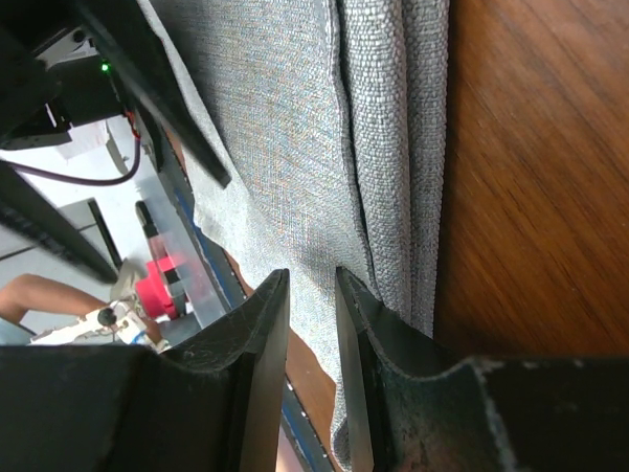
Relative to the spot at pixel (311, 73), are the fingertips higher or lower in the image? lower
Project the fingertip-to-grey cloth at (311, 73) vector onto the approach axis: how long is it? 2.4 cm
